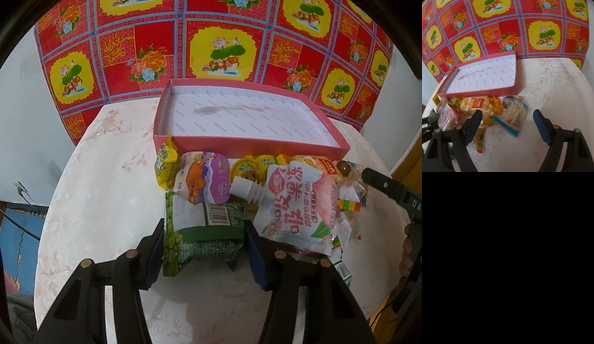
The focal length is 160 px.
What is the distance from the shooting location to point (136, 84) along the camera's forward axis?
0.784 ft

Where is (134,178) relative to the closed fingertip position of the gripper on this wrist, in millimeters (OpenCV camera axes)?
(-70, -36, 22)

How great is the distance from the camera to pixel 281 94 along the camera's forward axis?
10.78 inches

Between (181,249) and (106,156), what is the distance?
0.491 ft

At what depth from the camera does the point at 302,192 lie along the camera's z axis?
4.41 inches

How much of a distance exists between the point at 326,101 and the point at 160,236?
0.440 m

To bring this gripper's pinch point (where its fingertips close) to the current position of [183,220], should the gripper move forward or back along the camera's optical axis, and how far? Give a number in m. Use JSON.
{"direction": "back", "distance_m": 0.034}

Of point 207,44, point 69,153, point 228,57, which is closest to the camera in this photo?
point 207,44

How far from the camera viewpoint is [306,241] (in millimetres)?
92

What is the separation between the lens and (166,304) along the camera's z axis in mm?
89

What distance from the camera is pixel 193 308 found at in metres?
0.089

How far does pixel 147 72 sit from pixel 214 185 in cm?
24.0

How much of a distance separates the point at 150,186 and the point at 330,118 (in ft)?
1.410

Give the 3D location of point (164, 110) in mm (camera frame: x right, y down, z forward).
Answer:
(-56, -97, 205)

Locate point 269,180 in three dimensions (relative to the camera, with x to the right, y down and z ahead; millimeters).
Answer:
(53, 0, 125)

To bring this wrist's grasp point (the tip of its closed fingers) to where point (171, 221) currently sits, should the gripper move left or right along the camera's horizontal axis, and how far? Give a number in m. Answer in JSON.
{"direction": "left", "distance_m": 0.020}

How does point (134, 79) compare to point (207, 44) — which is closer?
point (207, 44)

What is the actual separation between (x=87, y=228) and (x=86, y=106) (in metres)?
0.275

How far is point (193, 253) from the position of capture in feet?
0.282

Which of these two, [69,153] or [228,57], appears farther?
[69,153]

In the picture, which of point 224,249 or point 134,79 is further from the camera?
point 134,79

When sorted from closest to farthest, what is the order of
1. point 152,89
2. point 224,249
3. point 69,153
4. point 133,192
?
point 224,249
point 133,192
point 152,89
point 69,153

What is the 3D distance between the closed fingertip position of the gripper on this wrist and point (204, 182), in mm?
33

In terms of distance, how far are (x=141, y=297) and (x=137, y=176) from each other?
113 mm

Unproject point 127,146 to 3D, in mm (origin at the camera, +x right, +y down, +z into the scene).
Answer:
(-94, -42, 180)

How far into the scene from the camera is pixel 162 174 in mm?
133

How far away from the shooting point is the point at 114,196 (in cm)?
13.8
